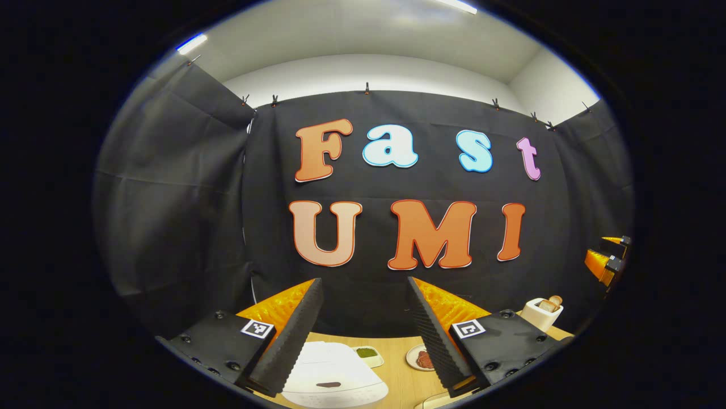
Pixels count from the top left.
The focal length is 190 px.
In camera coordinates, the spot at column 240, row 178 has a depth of 79 cm.
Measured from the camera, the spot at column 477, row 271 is 59 cm away.
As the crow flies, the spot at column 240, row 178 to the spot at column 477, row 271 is 122 cm.
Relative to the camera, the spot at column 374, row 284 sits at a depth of 67 cm.
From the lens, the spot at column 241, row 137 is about 78 cm away.
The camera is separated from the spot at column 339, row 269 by 70 cm.
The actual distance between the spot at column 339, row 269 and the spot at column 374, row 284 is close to 16 cm.
